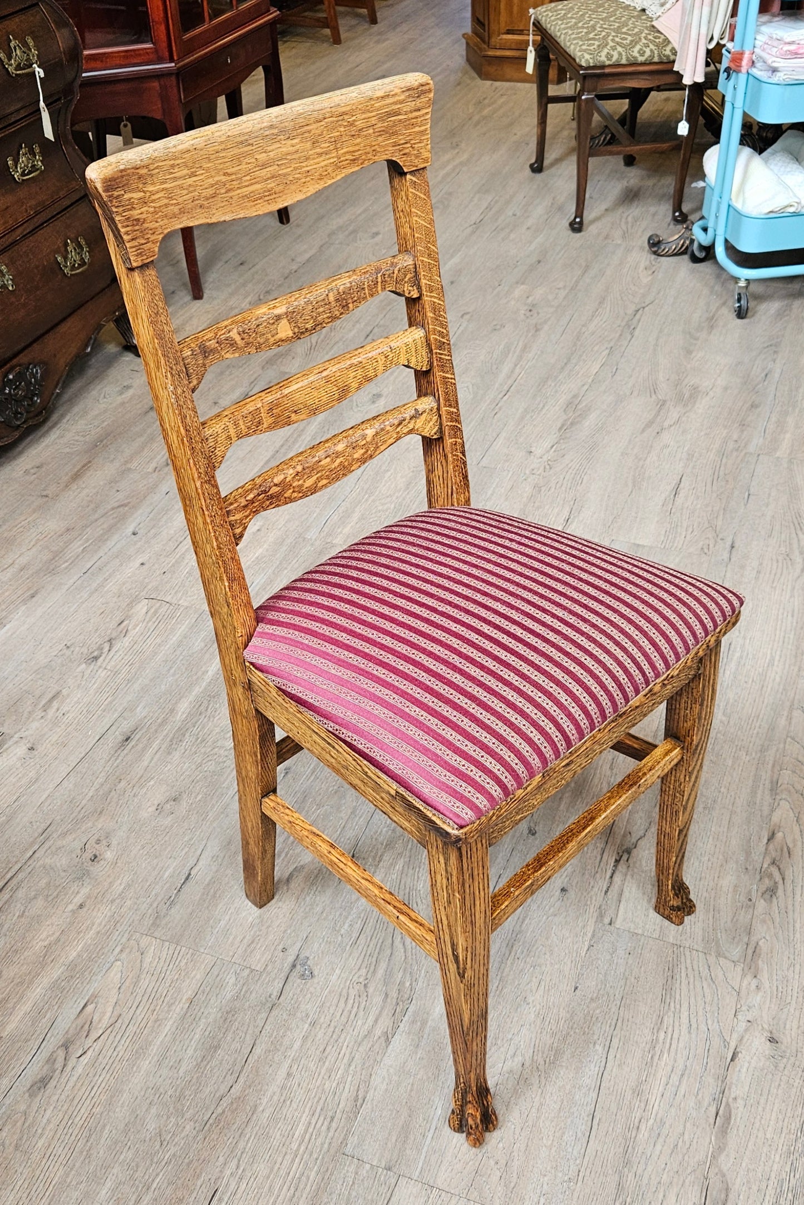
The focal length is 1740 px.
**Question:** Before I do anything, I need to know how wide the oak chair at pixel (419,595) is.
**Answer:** Somewhere near 0.46 meters.

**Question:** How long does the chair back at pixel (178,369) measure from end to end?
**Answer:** Best guess, 0.54 meters.

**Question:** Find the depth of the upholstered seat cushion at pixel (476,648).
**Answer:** Roughly 1.57 meters.

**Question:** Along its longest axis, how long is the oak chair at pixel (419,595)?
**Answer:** 0.95 meters.

